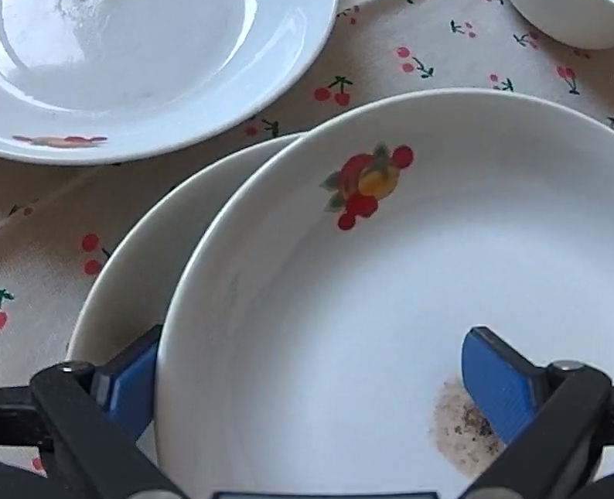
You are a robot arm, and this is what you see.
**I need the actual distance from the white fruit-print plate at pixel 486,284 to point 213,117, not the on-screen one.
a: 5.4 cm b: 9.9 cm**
b: 9.9 cm

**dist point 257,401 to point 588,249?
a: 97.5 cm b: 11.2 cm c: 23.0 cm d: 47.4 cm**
b: 11.2 cm

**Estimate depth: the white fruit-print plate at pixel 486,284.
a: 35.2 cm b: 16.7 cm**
b: 16.7 cm

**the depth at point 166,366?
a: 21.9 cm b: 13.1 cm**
b: 13.1 cm

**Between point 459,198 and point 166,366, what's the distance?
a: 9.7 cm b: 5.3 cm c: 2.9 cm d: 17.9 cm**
a: 9.7 cm

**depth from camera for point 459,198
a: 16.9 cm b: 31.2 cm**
a: 16.9 cm

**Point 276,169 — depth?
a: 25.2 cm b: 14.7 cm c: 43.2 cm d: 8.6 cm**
b: 14.7 cm

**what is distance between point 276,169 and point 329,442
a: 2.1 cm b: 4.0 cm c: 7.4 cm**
c: 7.4 cm

